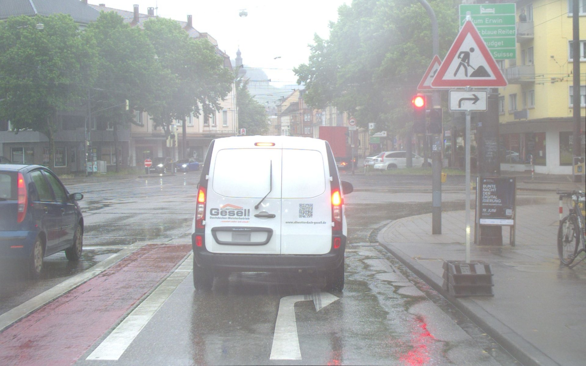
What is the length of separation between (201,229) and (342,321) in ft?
6.92

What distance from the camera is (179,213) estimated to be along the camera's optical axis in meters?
11.3

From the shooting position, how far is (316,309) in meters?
11.3

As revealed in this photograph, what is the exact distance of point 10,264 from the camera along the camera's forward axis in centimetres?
1292

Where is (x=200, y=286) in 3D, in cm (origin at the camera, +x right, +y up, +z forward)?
(-99, -116, 1142)

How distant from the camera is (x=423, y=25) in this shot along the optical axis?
63.0 ft

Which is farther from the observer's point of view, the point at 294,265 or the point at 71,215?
the point at 71,215

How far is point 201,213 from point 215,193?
0.27m

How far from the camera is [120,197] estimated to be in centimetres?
1325

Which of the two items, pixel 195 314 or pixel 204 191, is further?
pixel 204 191

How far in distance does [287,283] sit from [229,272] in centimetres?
65

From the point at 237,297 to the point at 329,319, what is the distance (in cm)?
103

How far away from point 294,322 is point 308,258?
71 centimetres

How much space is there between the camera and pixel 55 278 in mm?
12969

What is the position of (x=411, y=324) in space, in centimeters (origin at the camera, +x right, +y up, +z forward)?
(128, -154, 1116)

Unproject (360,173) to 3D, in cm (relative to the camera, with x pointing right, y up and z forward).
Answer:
(75, 6, 1134)

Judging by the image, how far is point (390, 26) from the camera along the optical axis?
19.2 meters

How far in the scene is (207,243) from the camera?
11470 millimetres

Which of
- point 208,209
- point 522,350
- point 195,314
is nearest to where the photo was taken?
point 522,350

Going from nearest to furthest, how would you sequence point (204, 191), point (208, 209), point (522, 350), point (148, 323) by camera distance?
point (522, 350) → point (148, 323) → point (208, 209) → point (204, 191)

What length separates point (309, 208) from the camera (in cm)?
1139

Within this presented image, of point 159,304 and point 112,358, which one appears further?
point 159,304

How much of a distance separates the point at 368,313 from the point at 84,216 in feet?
18.5
